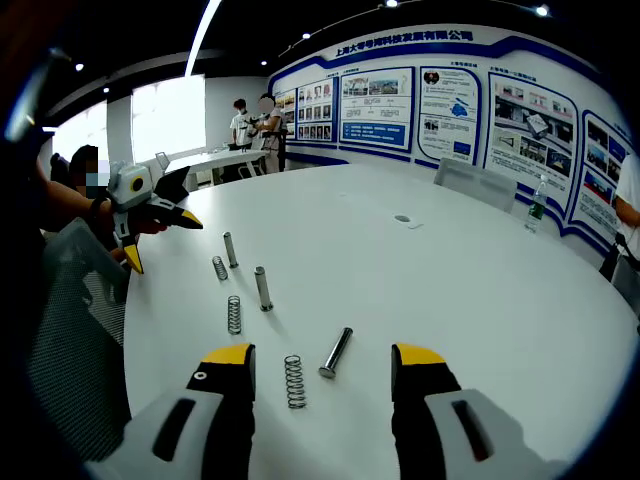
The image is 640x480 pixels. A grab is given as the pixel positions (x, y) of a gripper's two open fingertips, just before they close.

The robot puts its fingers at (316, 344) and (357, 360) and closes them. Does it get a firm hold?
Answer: Yes

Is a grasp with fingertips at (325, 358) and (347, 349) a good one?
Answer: No

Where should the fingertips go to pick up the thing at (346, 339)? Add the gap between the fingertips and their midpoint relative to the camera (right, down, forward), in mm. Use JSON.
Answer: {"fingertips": [[324, 350], [348, 357]], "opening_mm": 25, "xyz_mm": [13, 104, 188]}

